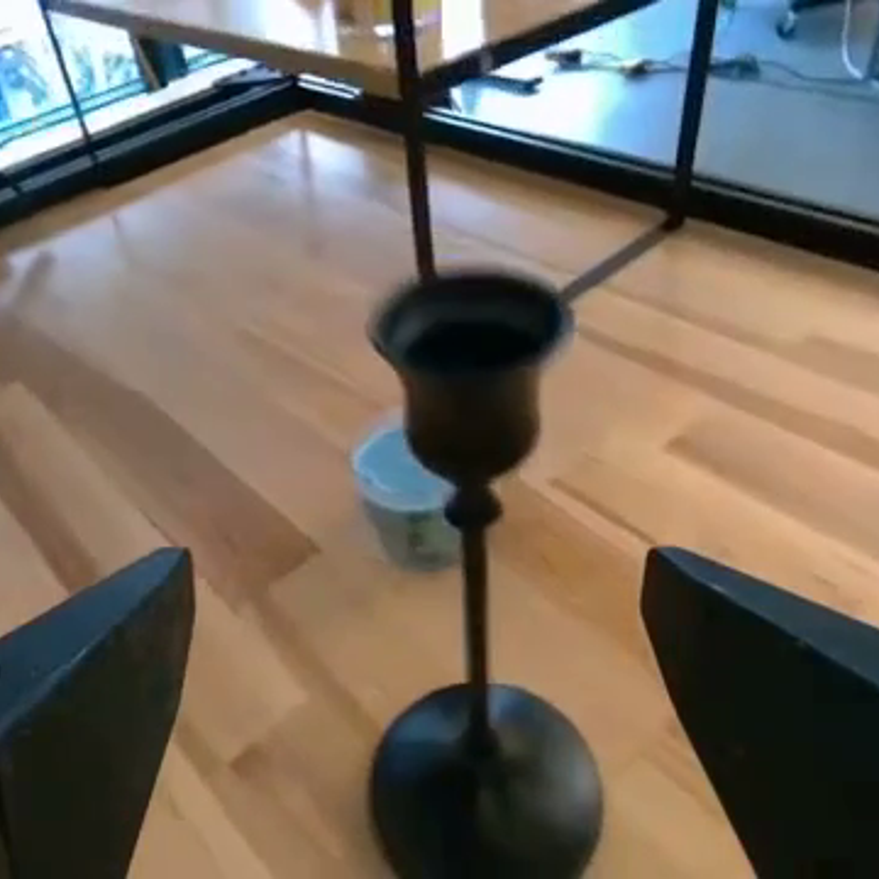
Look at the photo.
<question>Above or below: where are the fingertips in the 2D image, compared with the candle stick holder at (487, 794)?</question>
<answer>In the 2D image, the fingertips are above the candle stick holder at (487, 794).</answer>
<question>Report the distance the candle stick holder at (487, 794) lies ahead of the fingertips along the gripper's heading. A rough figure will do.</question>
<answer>Looking down the gripper's axis, the fingertips are behind the candle stick holder at (487, 794) by 0.07m.</answer>
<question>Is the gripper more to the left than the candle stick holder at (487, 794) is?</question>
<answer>yes</answer>
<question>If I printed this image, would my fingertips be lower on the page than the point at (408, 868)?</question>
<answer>No.</answer>
